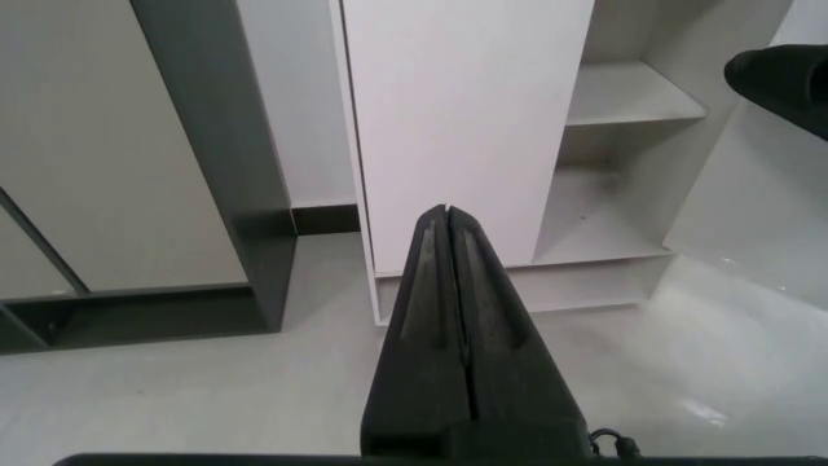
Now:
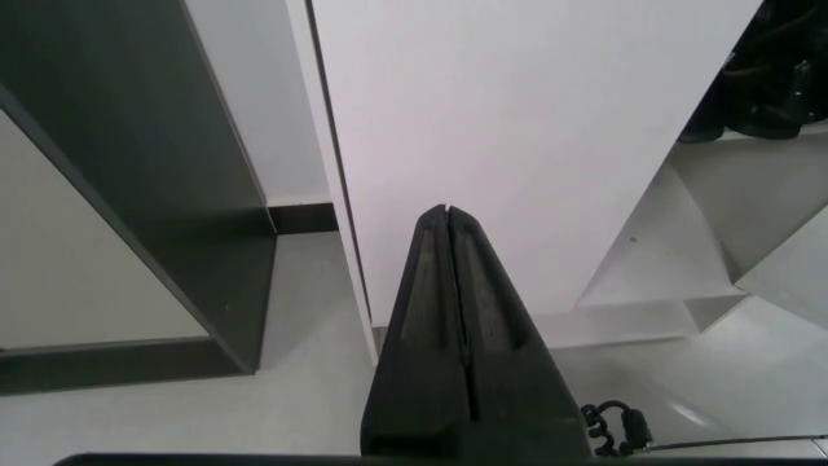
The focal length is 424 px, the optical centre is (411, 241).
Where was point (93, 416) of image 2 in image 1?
[143, 367]
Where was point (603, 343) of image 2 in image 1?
[568, 308]
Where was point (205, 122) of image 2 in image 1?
[254, 127]
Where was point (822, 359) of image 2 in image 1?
[753, 319]
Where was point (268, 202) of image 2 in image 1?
[292, 204]
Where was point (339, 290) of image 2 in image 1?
[349, 275]
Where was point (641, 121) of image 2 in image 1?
[545, 88]
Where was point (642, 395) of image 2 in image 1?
[603, 348]
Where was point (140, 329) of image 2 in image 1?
[197, 274]
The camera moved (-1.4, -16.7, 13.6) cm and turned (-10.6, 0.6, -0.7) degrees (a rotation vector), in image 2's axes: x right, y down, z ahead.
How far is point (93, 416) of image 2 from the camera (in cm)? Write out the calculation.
Match in image 1: (143, 367)
Lens distortion: small
Without the rotation = (143, 367) rotated by (10.6, -0.6, 0.7) degrees = (145, 283)
Disparity in y = 283 - 416 = -133 px
Pixels from centre = 283 - 241 = 42 px
Depth = (focal length * move down - pixels from centre * move ahead) / disparity = (424 * (-16.7) - 42 * 13.6) / (-133) = (-7080.8 - 571.2) / (-133) = -7652 / (-133) = 57.5 cm
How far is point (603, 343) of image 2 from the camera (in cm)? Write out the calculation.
Match in image 1: (568, 308)
Lens distortion: small
Without the rotation = (568, 308) rotated by (10.6, -0.6, 0.7) degrees = (561, 231)
Disparity in y = 231 - 343 = -112 px
Pixels from centre = 231 - 241 = -10 px
Depth = (focal length * move down - pixels from centre * move ahead) / disparity = (424 * (-16.7) - (-10) * 13.6) / (-112) = (-7080.8 - (-136)) / (-112) = -6944.8 / (-112) = 62.0 cm
